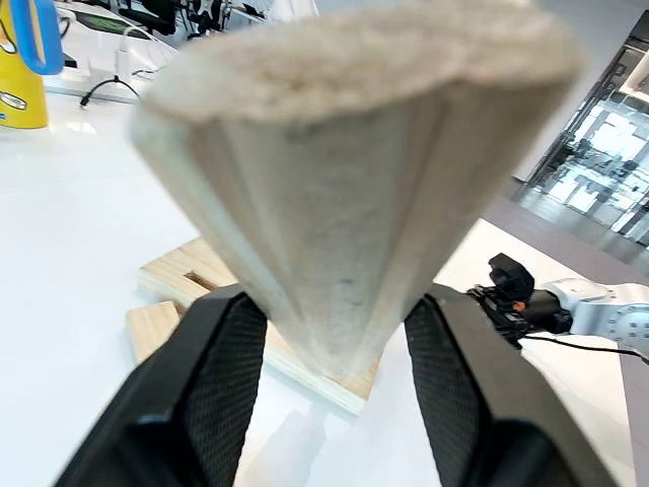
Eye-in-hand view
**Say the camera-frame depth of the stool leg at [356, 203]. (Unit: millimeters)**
46 mm

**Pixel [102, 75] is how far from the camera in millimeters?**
616 mm

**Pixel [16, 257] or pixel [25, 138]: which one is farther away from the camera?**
pixel [25, 138]

